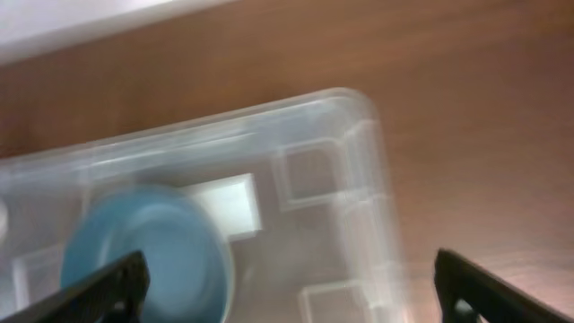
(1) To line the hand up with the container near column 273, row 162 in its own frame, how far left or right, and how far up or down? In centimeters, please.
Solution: Move the gripper 1.5 cm left and 8.6 cm down.
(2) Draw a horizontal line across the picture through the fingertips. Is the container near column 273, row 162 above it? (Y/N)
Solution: Y.
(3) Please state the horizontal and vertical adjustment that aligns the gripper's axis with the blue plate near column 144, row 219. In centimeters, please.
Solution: Shift 17.7 cm left and 14.8 cm down.
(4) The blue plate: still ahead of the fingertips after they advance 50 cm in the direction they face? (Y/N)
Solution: N
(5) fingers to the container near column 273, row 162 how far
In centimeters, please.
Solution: Something like 27.8 cm.
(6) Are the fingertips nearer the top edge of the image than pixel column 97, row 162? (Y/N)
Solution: N.
